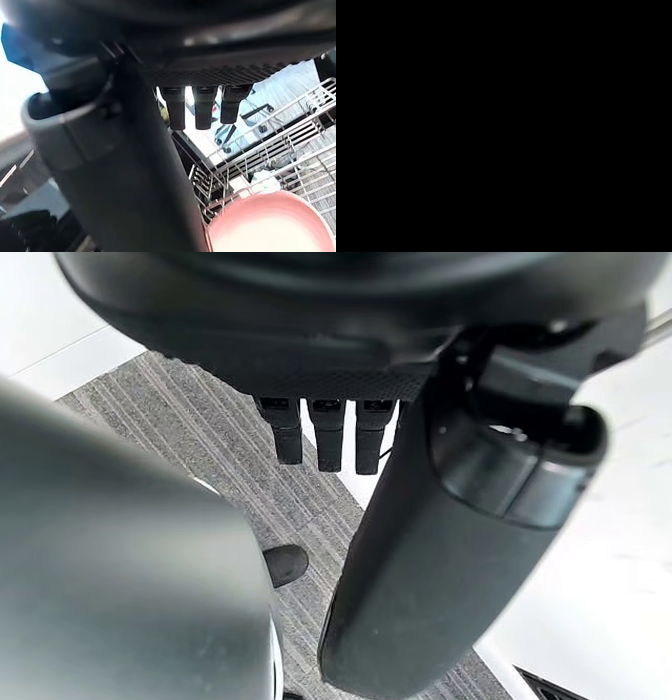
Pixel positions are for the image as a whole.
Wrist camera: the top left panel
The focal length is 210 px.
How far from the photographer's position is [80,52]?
0.05 metres

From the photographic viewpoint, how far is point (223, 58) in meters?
0.06

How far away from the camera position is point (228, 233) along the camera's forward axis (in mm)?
307

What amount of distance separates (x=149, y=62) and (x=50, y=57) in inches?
0.87

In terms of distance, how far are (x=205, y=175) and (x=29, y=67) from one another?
52.7 cm

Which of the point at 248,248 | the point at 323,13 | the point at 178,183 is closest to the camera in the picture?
the point at 323,13

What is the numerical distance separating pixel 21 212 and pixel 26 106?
21.4 centimetres

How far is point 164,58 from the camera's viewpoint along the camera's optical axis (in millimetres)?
54

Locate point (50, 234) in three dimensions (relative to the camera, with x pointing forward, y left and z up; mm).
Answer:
(217, 118, -109)

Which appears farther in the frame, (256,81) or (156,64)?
(256,81)

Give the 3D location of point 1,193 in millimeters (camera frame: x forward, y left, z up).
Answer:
(210, 157, -64)

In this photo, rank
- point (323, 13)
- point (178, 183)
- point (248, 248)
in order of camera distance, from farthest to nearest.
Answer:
point (248, 248) → point (178, 183) → point (323, 13)

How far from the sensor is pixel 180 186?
0.223 ft

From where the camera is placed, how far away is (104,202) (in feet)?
0.18

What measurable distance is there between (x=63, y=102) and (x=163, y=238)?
0.164 feet

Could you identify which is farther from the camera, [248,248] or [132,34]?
[248,248]

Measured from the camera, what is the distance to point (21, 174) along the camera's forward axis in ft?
0.76

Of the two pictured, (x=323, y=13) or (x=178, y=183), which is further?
(x=178, y=183)

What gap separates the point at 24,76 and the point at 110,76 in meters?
0.25

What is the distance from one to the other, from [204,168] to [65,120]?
1.769 ft

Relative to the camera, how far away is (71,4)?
0.147 feet

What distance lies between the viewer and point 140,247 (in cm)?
6.6

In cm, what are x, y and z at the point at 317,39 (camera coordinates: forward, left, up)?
(4.9, -3.6, 2.1)
